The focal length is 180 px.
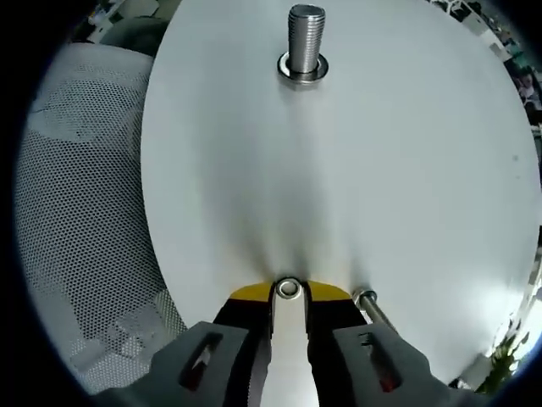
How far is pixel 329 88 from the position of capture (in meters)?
0.11

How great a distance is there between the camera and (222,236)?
0.391 feet

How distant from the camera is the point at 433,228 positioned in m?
0.11

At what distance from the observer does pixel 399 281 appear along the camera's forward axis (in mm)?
117

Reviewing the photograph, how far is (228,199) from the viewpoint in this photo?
0.12 m

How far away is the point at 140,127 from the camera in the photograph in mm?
125

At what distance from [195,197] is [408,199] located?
0.523 ft

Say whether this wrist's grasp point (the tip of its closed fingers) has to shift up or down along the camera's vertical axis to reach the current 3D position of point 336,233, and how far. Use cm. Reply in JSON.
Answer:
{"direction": "up", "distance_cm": 3.5}

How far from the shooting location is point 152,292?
0.430 feet

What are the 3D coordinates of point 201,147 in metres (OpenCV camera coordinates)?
(-0.062, -0.042, 0.117)

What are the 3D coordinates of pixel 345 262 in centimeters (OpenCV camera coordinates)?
(4.3, 4.1, 11.7)

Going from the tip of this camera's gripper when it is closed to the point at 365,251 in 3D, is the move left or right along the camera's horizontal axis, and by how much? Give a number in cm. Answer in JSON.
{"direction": "right", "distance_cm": 4.6}

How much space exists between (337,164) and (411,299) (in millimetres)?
140

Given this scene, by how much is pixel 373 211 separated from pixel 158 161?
0.17 meters

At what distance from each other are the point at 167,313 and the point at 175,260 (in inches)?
3.19

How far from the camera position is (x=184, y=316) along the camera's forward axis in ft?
0.41

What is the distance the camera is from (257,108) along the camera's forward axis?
114mm

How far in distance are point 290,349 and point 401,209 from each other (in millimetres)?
152

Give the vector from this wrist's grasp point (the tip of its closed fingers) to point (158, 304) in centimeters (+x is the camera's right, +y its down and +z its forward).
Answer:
(-14.7, 5.3, 0.5)

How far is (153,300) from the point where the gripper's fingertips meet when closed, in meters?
0.16

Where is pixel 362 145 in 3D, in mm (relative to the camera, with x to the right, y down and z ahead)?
(54, -41, 113)

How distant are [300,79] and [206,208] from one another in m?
0.11
